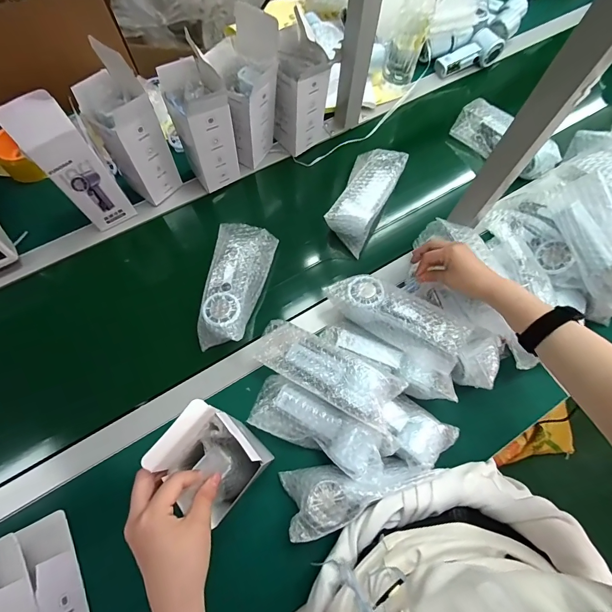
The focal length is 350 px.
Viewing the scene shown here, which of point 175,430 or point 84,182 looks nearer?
point 175,430

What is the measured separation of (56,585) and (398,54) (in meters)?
1.027

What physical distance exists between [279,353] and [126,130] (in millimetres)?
403

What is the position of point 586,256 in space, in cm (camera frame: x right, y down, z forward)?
(40.7, -7.2, 50.9)

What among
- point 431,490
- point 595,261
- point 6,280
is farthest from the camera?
point 6,280

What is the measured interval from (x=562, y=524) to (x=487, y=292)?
0.870ft

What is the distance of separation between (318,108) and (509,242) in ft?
1.333

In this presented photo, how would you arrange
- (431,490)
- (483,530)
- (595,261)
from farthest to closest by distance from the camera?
(595,261)
(431,490)
(483,530)

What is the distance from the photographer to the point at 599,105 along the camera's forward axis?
888mm

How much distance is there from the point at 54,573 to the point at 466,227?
0.722m

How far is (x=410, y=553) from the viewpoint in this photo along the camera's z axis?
35.0cm

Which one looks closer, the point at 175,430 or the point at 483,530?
the point at 175,430

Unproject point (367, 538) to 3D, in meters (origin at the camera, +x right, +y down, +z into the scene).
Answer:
(0.077, 0.291, 0.441)

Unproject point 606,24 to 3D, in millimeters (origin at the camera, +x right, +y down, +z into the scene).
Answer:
(263, -246, 307)

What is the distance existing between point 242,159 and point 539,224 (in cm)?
53.4

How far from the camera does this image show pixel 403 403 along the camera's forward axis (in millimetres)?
528

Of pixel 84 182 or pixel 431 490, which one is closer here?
pixel 431 490

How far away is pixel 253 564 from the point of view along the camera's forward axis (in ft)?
1.520

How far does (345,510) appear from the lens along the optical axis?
43.4 centimetres

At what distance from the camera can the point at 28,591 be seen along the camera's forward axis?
38.2cm

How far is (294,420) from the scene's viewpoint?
1.600ft

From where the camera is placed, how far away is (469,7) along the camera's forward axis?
30.30 inches

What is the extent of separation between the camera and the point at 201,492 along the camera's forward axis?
321 mm
